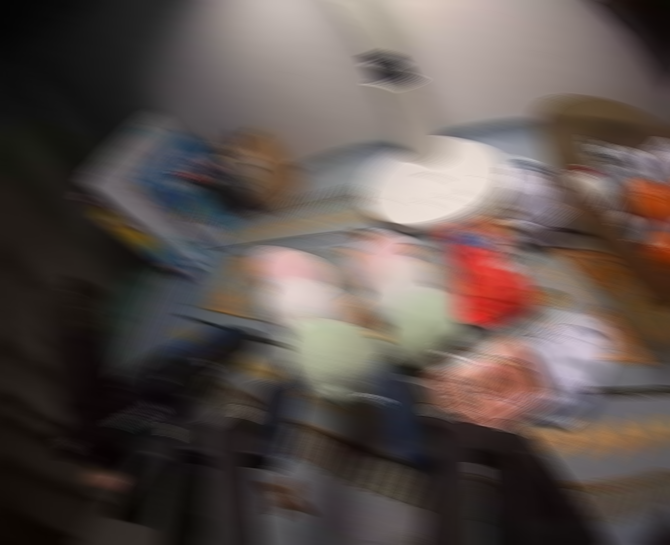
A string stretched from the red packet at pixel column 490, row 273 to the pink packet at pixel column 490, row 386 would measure 2.9 in.
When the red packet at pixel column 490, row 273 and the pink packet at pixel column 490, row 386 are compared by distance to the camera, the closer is the pink packet.
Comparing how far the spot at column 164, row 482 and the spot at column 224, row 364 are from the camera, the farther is the spot at column 224, row 364.
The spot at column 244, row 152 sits 12.5 in from the camera.
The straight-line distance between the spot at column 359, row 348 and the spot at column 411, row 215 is 6.1 in.
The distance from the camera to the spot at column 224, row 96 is 11.8 in.
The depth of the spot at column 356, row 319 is 8.4 in.
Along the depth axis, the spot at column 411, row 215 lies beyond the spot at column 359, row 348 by 4.1 in.
